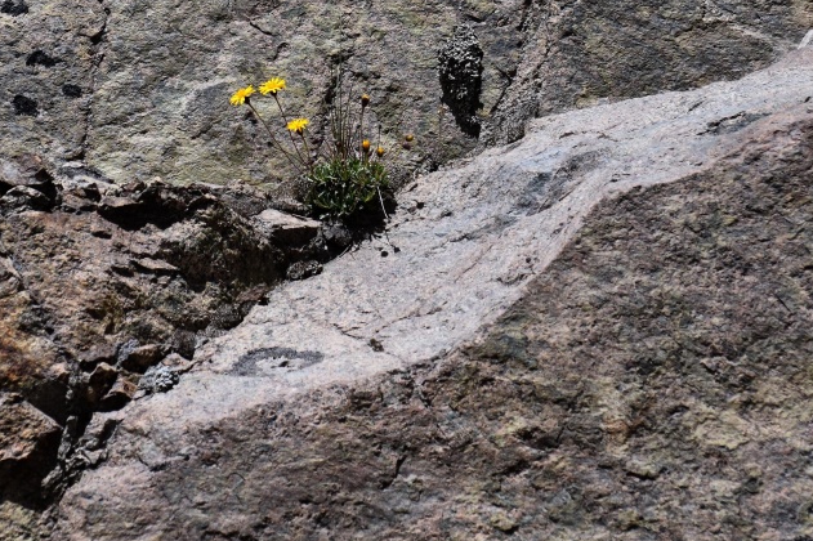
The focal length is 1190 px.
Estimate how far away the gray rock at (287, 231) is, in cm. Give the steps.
Opposite edges: (254, 219), (318, 237)
Real size ≈ 24.0 cm
Apparent size = √((318 − 254)² + (237 − 219)²) = 66 px
Depth = focal length × real size ÷ apparent size = 1190 × 24.0 ÷ 66 = 432.7 cm
